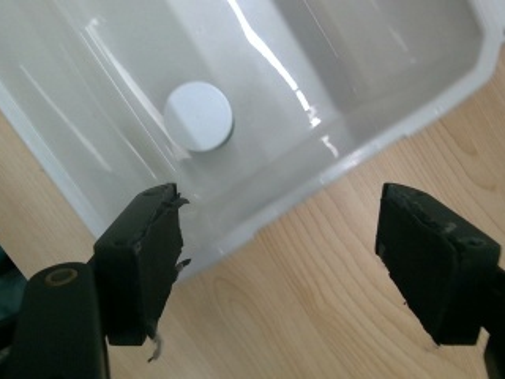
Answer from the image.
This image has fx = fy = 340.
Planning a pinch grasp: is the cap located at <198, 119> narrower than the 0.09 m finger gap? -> Yes
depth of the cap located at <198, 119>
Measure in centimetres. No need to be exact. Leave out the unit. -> 20
